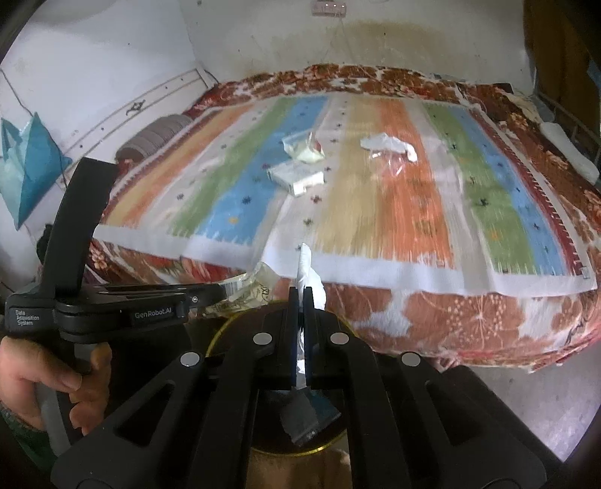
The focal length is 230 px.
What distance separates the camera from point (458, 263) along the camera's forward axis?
282 mm

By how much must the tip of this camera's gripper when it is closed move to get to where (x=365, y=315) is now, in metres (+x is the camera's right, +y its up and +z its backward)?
(0.095, -0.074, -0.178)

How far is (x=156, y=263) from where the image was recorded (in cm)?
44.4

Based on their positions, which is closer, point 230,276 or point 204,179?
point 230,276

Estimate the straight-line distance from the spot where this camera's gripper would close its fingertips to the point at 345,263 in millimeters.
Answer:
198

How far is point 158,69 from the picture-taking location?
0.935 m

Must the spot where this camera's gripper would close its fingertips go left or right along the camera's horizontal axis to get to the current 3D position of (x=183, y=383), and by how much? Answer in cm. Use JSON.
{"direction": "left", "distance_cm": 3.7}

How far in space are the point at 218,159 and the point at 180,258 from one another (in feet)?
1.080

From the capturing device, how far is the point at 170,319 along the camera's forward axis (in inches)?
4.58

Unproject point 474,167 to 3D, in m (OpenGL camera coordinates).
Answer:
(0.428, 0.171, -0.422)

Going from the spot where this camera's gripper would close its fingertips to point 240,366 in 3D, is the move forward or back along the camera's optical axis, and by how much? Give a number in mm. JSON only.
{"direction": "back", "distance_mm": 65}

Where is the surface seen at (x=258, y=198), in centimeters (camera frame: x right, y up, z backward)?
(-7.9, 7.9, -44.9)

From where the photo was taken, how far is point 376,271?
0.300 meters

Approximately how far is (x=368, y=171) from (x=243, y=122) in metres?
0.565

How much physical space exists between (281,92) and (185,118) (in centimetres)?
50.5

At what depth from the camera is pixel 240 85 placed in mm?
1166

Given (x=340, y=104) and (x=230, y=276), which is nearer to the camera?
(x=230, y=276)

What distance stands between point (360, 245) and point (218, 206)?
0.292m

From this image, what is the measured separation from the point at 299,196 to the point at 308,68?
1.123m

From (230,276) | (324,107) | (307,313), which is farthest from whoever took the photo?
(324,107)

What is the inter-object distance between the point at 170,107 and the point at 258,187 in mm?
1143

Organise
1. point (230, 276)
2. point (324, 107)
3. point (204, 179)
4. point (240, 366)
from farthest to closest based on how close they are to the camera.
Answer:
point (324, 107), point (204, 179), point (230, 276), point (240, 366)

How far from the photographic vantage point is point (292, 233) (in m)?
0.366

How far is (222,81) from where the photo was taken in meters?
1.291

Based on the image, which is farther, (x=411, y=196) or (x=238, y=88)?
(x=238, y=88)

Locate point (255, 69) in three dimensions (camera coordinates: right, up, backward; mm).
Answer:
(-270, 1080, -1174)

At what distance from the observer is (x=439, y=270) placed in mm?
283
